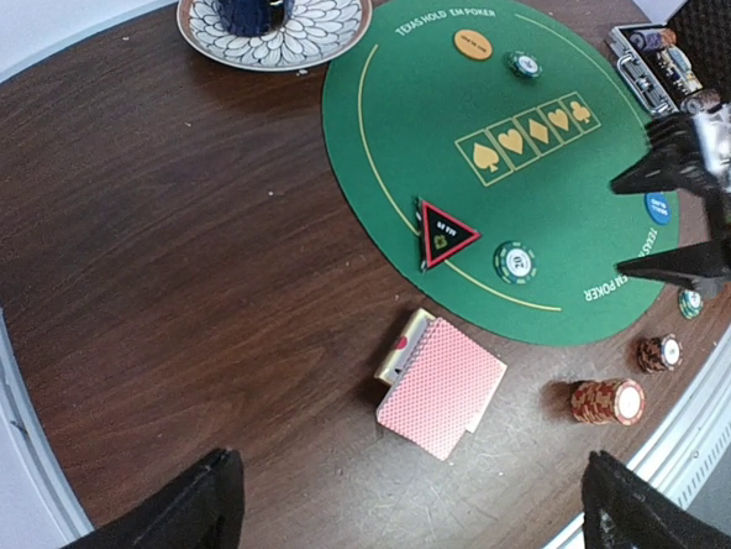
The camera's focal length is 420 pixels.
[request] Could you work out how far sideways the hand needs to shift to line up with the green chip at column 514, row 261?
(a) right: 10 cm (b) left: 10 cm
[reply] (a)
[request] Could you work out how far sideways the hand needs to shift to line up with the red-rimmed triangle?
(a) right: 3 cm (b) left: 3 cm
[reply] (a)
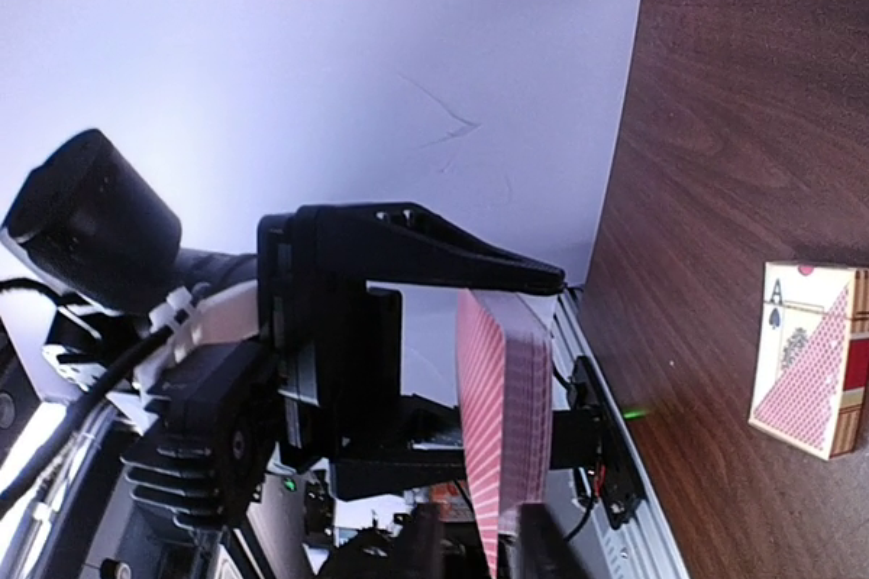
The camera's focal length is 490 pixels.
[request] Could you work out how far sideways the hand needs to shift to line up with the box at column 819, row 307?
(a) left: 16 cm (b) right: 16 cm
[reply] (b)
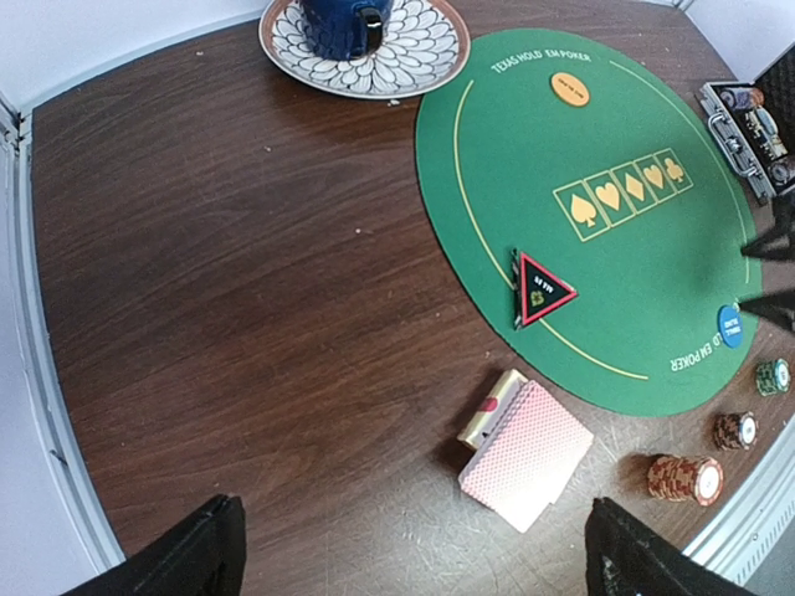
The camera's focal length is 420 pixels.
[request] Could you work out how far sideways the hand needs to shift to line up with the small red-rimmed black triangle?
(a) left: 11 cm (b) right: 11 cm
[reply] (b)
